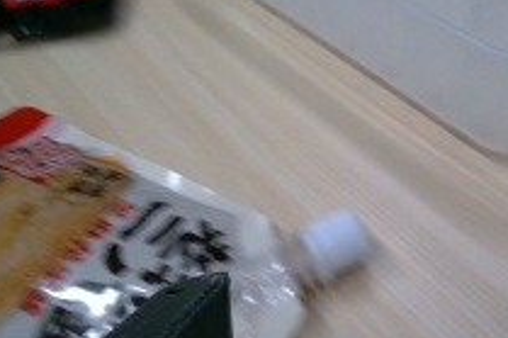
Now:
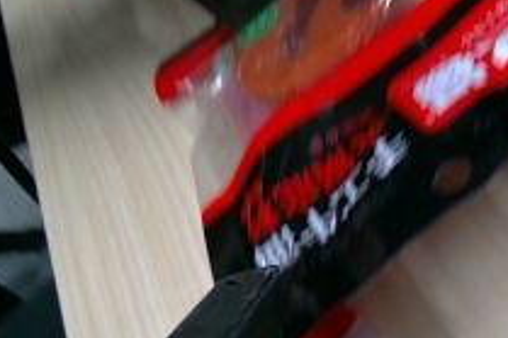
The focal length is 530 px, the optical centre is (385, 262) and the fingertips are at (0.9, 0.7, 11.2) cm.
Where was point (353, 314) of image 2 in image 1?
[46, 114]
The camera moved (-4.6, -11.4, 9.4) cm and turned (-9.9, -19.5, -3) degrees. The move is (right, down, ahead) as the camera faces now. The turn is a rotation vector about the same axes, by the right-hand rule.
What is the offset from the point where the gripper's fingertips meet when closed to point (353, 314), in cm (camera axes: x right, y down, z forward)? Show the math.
In image 1: (46, 114)
Lens distortion: small
With the camera's turn undone = (46, 114) rotated by (9.9, 19.5, 3) degrees = (259, 25)
Disparity in y = 25 - 314 = -289 px
Pixels from centre = 25 - 262 = -237 px
Depth = (focal length * move down - pixels from centre * move ahead) / disparity = (530 * (-11.4) - (-237) * 9.4) / (-289) = (-6042 - (-2227.8)) / (-289) = -3814.2 / (-289) = 13.2 cm
Right of the camera = (x - centre x) * depth / focal length = (353 - 385) * 13.2 / 530 = -0.8 cm
Down from the camera = (y - centre y) * depth / focal length = (314 - 262) * 13.2 / 530 = 1.3 cm
Offset = (right, down, depth) - fingertips = (-0.8, 1.3, 13.2) - (0.9, 0.7, 11.2) = (-1.7, 0.6, 2.0) cm
Between the fingers? no
